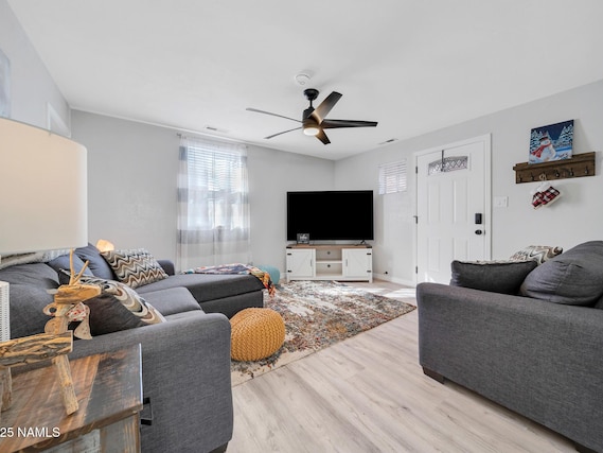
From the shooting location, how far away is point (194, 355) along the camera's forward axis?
3.50 ft

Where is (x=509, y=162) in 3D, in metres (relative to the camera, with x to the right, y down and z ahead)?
(2.49, -0.76, 2.98)

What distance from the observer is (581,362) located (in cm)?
108

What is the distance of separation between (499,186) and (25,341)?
398 centimetres

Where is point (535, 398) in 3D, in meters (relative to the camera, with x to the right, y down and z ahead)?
(1.15, 0.84, 1.21)

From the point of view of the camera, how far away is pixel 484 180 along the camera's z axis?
3188mm

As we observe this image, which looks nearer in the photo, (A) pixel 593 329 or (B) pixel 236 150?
(A) pixel 593 329

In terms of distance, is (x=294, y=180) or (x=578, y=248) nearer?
(x=578, y=248)

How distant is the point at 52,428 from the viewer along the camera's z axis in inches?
21.7

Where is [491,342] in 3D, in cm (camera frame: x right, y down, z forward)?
(103, 63, 136)

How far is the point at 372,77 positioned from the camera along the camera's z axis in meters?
2.38

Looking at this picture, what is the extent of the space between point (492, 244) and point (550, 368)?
236 centimetres

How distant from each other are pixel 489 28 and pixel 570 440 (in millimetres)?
2443

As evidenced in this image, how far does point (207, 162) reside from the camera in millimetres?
4052

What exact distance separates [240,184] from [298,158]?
1365 mm

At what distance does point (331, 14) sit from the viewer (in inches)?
65.1

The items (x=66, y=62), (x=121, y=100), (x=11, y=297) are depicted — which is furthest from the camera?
(x=121, y=100)

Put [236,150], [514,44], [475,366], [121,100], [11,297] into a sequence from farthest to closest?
[236,150]
[121,100]
[514,44]
[475,366]
[11,297]

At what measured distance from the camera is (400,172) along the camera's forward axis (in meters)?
4.30

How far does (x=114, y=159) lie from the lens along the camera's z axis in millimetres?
3405

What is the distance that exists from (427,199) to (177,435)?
3898 mm

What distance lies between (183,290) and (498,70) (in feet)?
10.9
